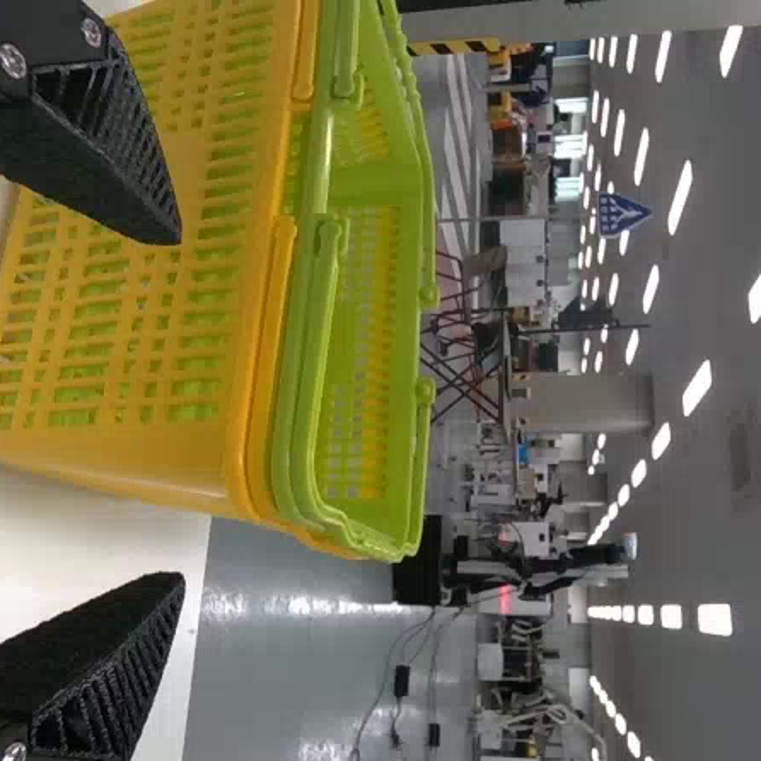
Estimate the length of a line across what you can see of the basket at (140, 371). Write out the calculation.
Physical span ≈ 31.3 cm
Edge pixels: (8, 245), (432, 286)
Apparent span = √((432 − 8)² + (286 − 245)²) = 426 px
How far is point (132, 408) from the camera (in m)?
0.320
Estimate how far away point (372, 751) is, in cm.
391.4
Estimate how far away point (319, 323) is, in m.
0.302
